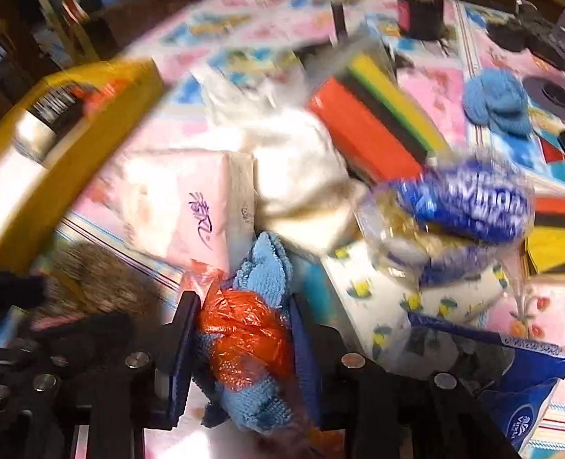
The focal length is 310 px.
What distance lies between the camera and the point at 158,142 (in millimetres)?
250

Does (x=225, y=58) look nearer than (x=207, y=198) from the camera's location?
No

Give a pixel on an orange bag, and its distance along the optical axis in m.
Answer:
(246, 341), 0.101 m

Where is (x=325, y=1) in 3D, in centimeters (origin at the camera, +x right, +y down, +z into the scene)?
(8.5, -37.7, 42.0)

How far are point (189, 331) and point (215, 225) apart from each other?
0.150ft

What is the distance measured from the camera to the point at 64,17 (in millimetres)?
1421

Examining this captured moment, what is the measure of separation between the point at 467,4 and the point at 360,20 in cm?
25.8

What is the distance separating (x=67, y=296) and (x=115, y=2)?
189.5 centimetres

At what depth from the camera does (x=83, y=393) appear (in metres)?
0.063

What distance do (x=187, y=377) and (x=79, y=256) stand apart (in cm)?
9.2

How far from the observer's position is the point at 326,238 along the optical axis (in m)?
0.146

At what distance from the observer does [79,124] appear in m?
0.296

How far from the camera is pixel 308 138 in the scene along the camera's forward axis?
0.122 m

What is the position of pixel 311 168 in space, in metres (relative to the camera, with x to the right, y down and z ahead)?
(0.012, -0.024, 0.124)

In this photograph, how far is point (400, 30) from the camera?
30.3cm

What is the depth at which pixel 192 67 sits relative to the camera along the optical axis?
0.333 metres

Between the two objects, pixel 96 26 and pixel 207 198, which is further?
pixel 96 26

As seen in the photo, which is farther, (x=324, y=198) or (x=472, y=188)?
(x=324, y=198)
